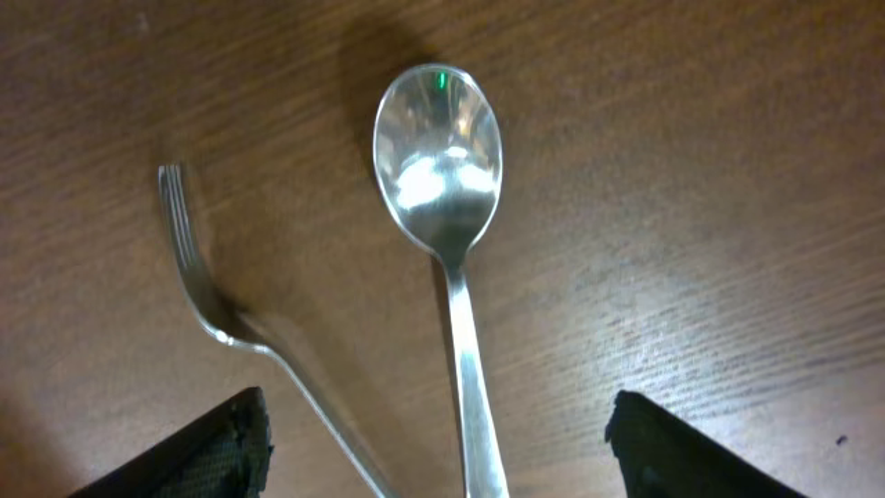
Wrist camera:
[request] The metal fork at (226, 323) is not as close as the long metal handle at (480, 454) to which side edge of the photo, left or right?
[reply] right
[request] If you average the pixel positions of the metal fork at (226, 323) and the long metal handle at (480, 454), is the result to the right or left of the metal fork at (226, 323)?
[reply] right
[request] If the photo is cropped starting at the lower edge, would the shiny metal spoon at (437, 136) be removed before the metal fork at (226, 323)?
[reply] no
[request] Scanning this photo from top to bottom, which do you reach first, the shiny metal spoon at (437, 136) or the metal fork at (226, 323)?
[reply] the shiny metal spoon
